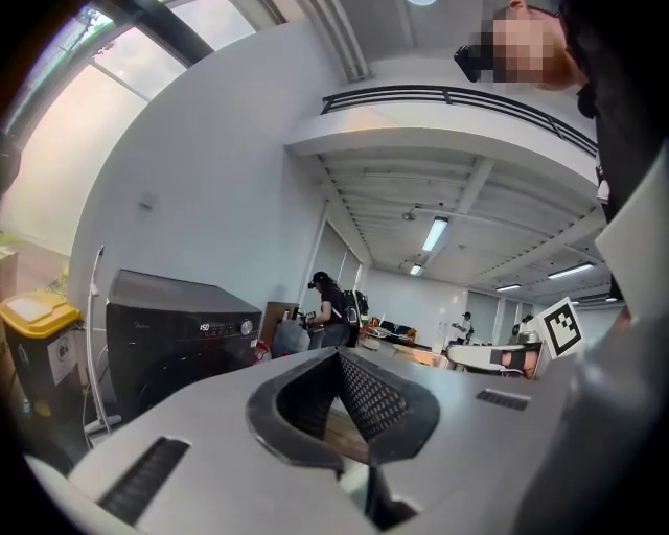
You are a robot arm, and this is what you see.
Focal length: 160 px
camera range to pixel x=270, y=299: 5.8 ft
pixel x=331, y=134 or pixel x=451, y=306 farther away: pixel x=451, y=306
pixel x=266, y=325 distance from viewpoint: 5.7 ft
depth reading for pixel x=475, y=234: 7.9 ft
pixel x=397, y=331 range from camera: 17.7 ft
